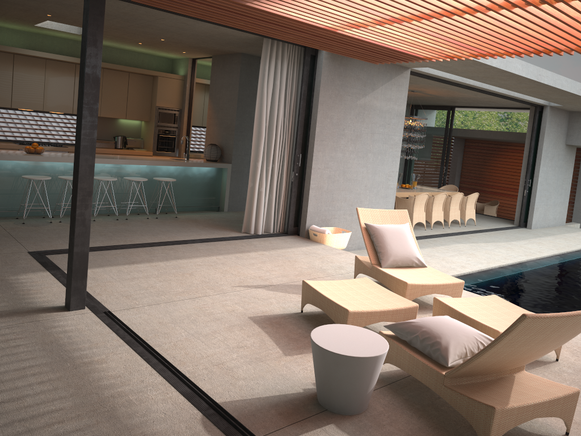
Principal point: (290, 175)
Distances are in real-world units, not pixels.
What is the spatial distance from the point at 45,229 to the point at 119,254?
4.93ft

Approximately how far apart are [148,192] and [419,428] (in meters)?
6.57

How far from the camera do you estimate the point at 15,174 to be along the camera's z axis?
7.14m

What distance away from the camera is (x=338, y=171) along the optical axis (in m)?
8.12

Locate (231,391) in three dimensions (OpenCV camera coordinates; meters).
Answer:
(-0.36, 1.31, 3.06)

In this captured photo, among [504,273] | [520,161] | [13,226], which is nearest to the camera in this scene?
[13,226]

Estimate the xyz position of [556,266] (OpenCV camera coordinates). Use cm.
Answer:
(479, 163, 901)

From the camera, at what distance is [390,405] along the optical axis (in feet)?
10.1

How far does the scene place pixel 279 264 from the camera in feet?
20.0

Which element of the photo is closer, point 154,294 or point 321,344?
point 321,344

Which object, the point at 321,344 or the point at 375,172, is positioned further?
the point at 375,172

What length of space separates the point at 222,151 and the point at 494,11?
20.5 feet

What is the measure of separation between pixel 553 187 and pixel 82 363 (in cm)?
1376

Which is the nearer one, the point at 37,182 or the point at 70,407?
the point at 70,407

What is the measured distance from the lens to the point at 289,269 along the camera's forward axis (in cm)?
592

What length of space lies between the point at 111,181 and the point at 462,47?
5594 mm

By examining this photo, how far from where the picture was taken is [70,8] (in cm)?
674

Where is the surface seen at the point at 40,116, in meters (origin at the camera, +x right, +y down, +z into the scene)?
(-4.84, -1.15, 9.68)

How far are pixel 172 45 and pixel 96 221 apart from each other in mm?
3594

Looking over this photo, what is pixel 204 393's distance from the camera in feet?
9.75

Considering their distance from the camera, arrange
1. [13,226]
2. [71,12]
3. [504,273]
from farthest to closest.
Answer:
[504,273] > [71,12] > [13,226]

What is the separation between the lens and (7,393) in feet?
9.06

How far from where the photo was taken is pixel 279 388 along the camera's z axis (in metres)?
3.15
